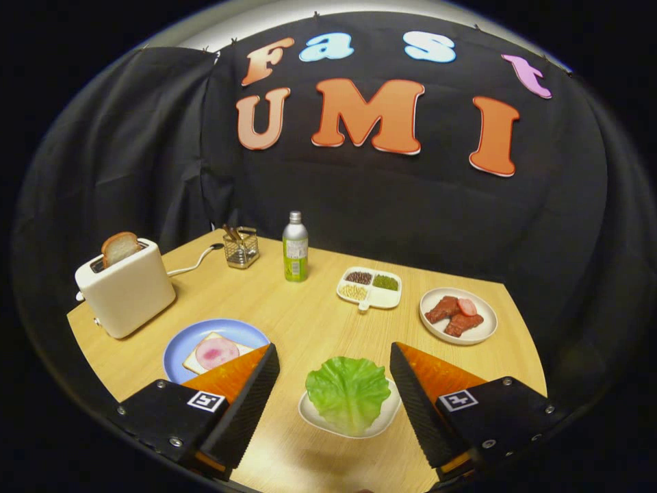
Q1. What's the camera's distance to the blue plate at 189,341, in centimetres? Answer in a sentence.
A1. The blue plate at 189,341 is at a depth of 33.0 centimeters.

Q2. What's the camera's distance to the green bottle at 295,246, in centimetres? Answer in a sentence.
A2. The green bottle at 295,246 is at a depth of 54.5 centimeters.

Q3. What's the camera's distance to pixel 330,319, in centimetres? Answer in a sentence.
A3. Pixel 330,319 is at a depth of 45.3 centimeters.

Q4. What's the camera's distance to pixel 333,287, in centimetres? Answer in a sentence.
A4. Pixel 333,287 is at a depth of 56.9 centimeters.

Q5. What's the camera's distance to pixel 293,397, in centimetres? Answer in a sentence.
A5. Pixel 293,397 is at a depth of 26.5 centimeters.

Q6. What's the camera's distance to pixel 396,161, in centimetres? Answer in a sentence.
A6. Pixel 396,161 is at a depth of 64.8 centimeters.

